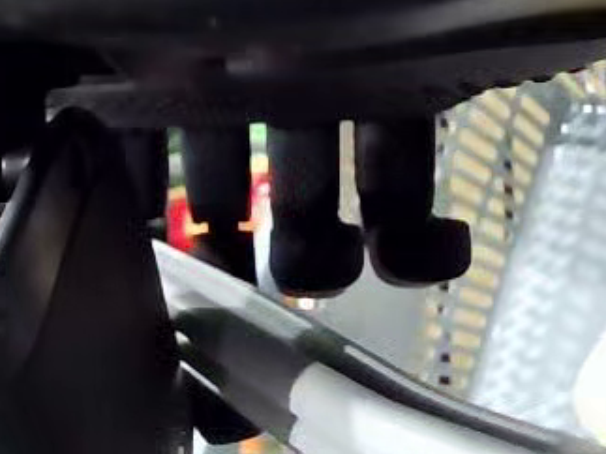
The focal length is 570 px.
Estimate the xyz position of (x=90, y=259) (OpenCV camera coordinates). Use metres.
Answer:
(-0.024, 0.004, 0.062)

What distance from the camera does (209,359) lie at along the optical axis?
0.307 ft

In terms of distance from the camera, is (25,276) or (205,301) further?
(205,301)

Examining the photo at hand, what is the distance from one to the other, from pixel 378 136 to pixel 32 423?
89 millimetres

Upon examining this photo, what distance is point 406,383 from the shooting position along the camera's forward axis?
0.272ft

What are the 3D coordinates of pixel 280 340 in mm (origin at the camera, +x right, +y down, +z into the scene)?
(-4, 17, 89)

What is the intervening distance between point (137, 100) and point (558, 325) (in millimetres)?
330

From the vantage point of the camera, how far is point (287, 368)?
8.6cm

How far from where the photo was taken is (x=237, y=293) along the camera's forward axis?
0.332 feet

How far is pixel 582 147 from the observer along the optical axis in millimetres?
363

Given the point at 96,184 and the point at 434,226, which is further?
the point at 434,226

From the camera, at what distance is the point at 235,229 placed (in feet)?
0.410

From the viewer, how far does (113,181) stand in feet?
0.223

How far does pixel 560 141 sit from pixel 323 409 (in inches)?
13.07

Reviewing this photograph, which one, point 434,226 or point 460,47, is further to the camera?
point 434,226

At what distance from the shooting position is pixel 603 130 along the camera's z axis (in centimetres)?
35.8

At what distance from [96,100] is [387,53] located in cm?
3.9

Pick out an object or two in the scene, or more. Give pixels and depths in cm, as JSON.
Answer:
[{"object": "basket handle", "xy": [449, 451], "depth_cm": 7.5}]
